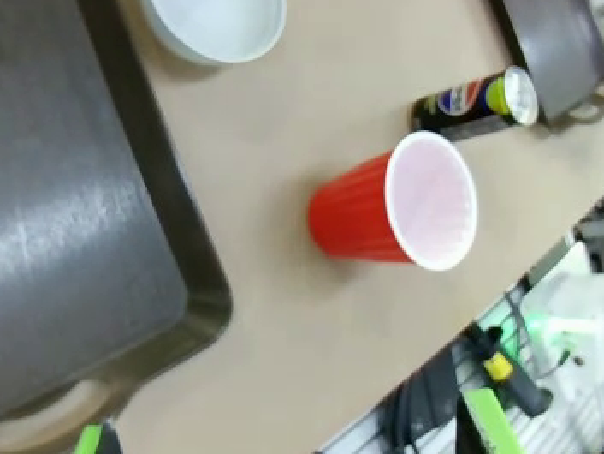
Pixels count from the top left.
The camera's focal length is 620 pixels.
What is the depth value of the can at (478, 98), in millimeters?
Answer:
525 mm or so.
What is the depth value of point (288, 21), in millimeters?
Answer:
534 mm or so.
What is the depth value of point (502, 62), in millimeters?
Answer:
721 mm or so.
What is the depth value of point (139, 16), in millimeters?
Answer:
434 mm or so.
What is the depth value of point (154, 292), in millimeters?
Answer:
434 mm or so.
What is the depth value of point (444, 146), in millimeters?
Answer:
467 mm or so.
